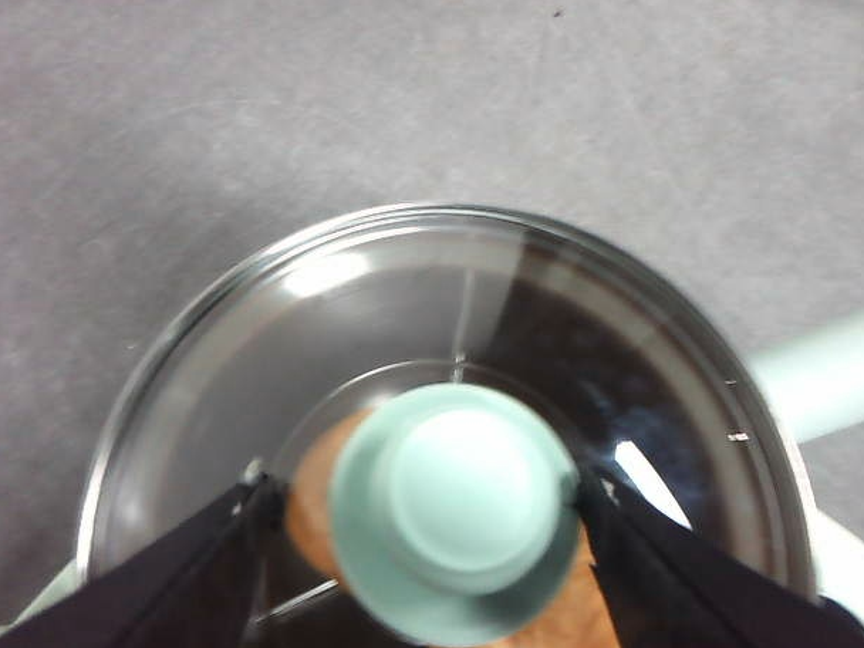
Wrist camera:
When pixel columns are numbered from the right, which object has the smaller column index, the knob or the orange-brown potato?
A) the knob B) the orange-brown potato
A
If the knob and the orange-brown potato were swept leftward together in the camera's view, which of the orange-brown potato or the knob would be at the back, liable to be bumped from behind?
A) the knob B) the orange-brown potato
A
